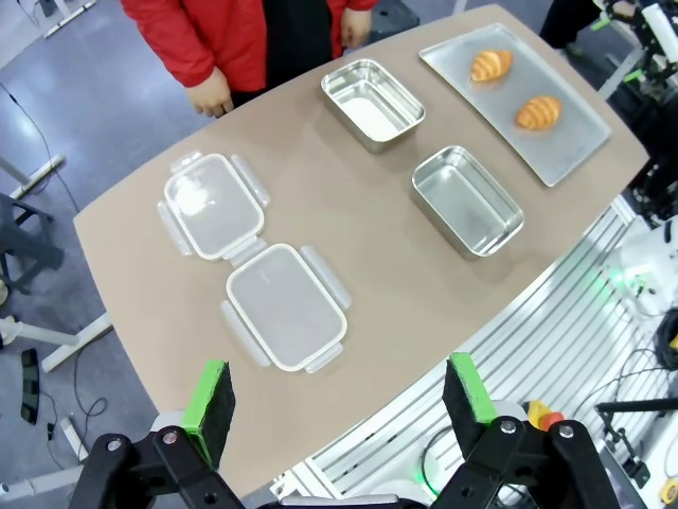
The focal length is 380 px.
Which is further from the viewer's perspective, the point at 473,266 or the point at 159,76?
the point at 159,76

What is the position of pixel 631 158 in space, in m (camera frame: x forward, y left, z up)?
(0.718, -0.713, 0.247)

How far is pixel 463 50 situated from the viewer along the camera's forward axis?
2.558ft

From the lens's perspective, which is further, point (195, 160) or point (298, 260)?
point (195, 160)

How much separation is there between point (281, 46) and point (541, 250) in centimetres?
66.9

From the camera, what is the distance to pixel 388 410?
67.1cm

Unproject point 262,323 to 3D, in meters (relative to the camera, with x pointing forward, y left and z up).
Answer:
(0.585, 0.119, -0.099)

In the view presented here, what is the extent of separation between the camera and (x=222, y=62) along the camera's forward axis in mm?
719

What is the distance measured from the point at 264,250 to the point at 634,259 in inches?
32.70

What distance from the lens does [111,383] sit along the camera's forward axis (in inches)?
53.89

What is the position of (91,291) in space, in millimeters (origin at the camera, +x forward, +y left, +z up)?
(1477, 1111, -138)

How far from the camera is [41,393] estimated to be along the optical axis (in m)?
1.326

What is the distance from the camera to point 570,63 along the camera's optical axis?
197.4cm

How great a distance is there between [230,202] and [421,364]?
41.4 cm

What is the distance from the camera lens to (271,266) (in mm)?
613

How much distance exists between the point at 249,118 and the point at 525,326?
701mm

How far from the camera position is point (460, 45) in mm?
786

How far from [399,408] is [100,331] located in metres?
1.341

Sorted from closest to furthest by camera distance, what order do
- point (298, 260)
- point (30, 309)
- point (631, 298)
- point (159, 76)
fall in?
point (298, 260), point (631, 298), point (30, 309), point (159, 76)

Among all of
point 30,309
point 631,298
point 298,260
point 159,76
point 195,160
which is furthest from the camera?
point 159,76

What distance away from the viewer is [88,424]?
1.305 metres

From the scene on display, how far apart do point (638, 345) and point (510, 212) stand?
54.0 centimetres

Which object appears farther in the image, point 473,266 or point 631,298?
point 631,298
